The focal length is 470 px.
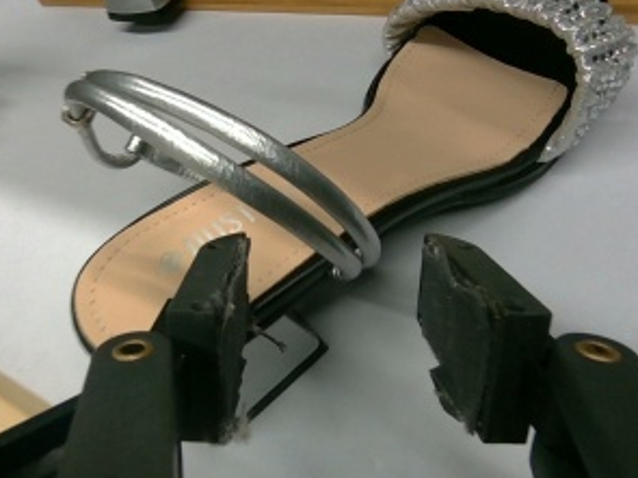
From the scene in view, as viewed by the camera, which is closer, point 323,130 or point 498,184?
point 498,184

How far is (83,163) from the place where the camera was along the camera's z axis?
24.6 cm

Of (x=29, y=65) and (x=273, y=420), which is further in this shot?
(x=29, y=65)

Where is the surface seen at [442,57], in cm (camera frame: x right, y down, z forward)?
(5.2, -7.8, 20.4)

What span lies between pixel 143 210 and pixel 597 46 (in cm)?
19.0

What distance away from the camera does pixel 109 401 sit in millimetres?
57

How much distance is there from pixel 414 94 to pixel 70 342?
0.560 ft

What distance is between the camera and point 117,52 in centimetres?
30.8

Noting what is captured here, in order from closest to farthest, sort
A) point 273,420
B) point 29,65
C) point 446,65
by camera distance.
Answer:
1. point 273,420
2. point 446,65
3. point 29,65

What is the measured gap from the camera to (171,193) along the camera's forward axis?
21.8cm

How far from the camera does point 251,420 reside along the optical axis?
0.149m

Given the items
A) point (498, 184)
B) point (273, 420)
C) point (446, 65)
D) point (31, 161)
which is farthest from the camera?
point (31, 161)

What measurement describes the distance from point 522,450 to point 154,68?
276 mm

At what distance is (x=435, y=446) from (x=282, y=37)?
0.757ft

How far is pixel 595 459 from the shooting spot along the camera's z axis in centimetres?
5.6

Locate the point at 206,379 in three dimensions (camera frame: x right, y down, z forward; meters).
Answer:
(-0.018, 0.022, 0.073)

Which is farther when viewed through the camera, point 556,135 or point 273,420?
point 556,135

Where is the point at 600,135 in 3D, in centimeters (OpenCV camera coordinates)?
(10.8, -4.0, 18.6)

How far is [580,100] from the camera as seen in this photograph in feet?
0.545

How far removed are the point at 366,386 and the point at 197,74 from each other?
0.207 meters

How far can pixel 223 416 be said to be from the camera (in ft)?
0.245

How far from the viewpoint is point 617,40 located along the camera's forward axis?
165mm

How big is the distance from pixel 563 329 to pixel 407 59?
0.126 metres
